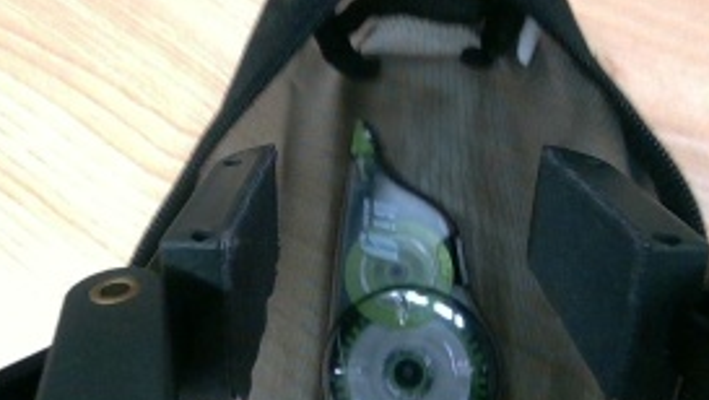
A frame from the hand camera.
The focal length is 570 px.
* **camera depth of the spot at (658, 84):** 19 centimeters.
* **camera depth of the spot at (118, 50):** 22 centimeters.
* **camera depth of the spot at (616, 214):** 8 centimeters.
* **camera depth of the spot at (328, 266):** 18 centimeters.
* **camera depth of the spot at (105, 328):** 6 centimeters.
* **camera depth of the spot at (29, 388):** 7 centimeters.
